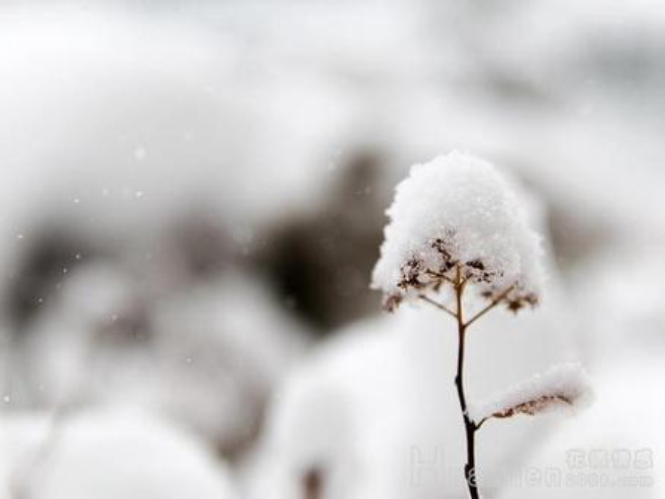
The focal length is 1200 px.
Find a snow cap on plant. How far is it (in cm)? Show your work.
Pixel: (459, 235)
Edges: (389, 217), (541, 254)
Span in pixels = √((541 - 389)² + (254 - 217)²) = 156 px
True span ≈ 5.5 cm
Distance from the camera = focal length × true span / span in pixels = 1200 × 5.5 / 156 = 42.3 cm
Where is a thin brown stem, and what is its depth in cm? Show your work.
Pixel: (490, 305)
Edges: (465, 327), (514, 285)
Span in pixels = √((514 - 465)² + (327 - 285)²) = 65 px
True span ≈ 2.3 cm
Distance from the camera = focal length × true span / span in pixels = 1200 × 2.3 / 65 = 42.5 cm
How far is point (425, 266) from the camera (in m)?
0.417
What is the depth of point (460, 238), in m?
0.415
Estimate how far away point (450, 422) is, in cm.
57.2
